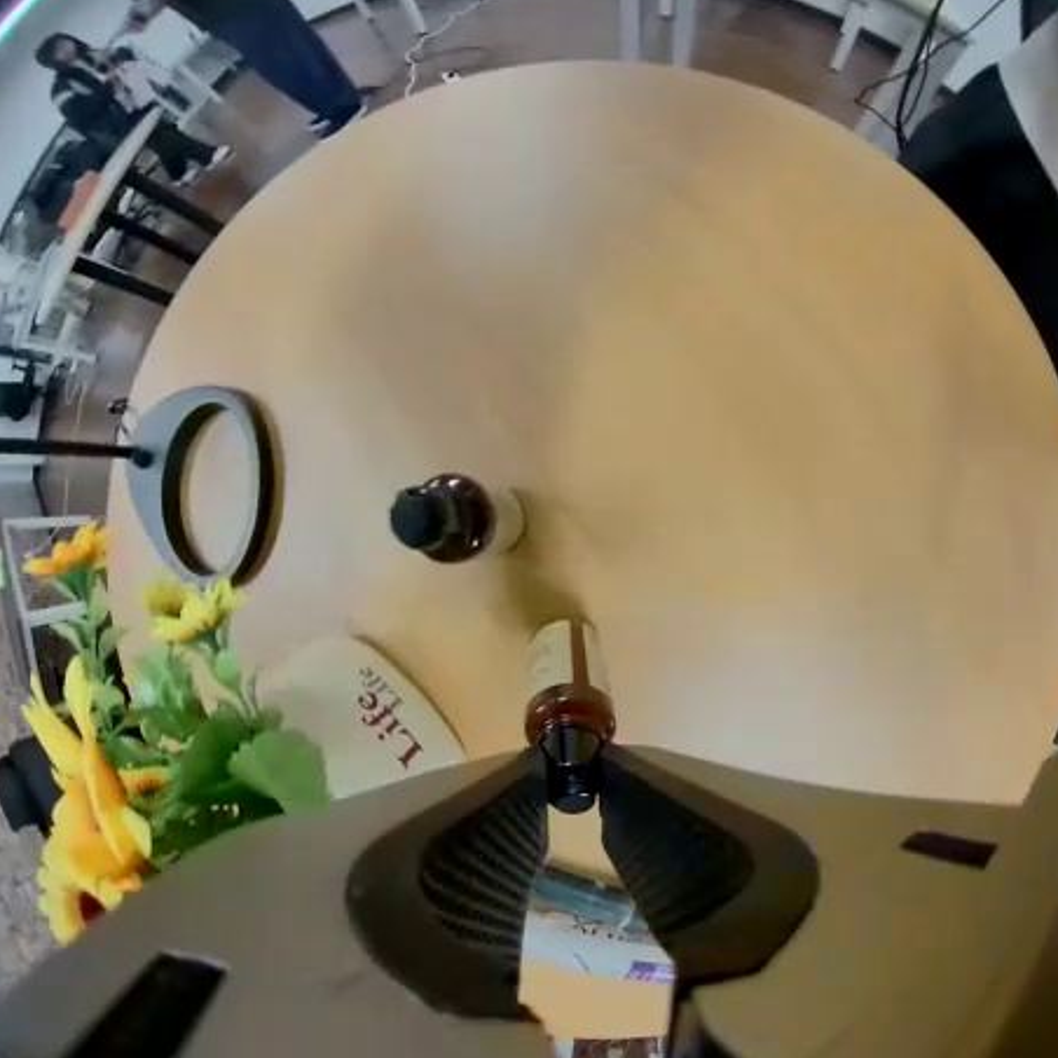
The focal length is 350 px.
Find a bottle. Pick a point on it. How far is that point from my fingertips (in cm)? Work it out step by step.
Where the fingertips would meet: pixel (589, 727), depth ≈ 11.0 cm
Bottle: pixel (448, 518), depth ≈ 10.2 cm
Forward = object depth − fingertip depth = 10.2 − 11.0 = -0.8 cm
Right of the fingertips ≈ -4.3 cm
Down from the fingertips ≈ -6.7 cm
Distance = √(forward² + right² + down²) = √((-0.8)² + (-4.3)² + (-6.7)²) = 8.0 cm
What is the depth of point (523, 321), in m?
0.162
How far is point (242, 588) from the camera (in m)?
0.200
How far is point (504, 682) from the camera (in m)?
0.183
